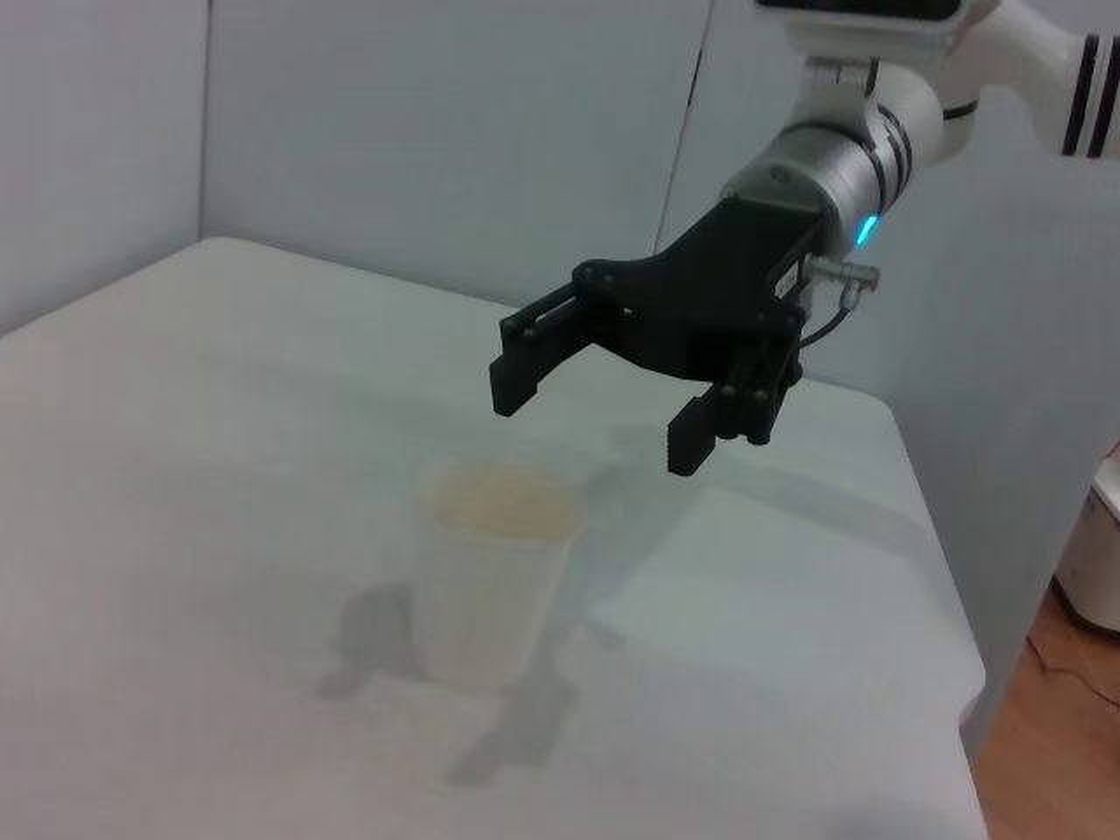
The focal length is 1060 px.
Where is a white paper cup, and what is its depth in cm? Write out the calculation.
Position in the image: (511, 543)
Endpoints: (487, 690), (504, 463)
Size in the image = √((504 − 487)² + (690 − 463)²) = 228 px
Physical size ≈ 9.6 cm
Distance from the camera = focal length × physical size / size in the image = 1060 × 9.6 / 228 = 44.6 cm
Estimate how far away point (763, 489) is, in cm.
68.5
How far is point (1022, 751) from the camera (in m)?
1.196
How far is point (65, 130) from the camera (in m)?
0.675
